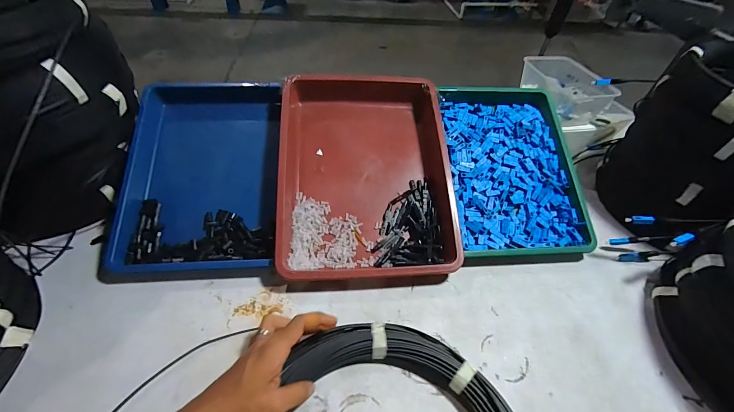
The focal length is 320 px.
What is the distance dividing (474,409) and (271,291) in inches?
11.38

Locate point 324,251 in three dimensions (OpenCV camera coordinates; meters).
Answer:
(-0.065, 0.070, 0.492)

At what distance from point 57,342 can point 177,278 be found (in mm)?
141

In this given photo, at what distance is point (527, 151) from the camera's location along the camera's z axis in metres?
0.58

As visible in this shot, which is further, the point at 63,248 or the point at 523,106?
the point at 523,106

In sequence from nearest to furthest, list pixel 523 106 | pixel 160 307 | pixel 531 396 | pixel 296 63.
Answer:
pixel 531 396 < pixel 160 307 < pixel 523 106 < pixel 296 63

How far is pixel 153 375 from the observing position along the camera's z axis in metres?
0.37

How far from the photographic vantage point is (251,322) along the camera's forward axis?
420 mm

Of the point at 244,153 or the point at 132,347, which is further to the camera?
the point at 244,153

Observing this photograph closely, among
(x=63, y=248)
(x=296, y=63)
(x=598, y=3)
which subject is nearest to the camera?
(x=63, y=248)

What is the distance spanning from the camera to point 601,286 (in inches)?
19.15

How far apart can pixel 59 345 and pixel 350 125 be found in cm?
50.3

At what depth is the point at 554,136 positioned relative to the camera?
1.903 ft

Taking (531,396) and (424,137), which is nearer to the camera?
(531,396)

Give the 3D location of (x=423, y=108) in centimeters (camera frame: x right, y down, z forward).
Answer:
(10.1, -17.4, 57.5)

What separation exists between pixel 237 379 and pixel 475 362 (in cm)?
27.9

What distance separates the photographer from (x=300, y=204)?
0.51 m

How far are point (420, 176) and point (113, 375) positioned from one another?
1.607 feet

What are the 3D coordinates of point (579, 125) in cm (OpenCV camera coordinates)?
(42.5, -16.0, 64.3)

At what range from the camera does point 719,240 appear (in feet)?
1.31

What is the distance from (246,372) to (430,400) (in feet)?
0.69

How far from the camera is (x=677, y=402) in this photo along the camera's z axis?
37.7 cm

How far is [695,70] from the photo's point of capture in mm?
453
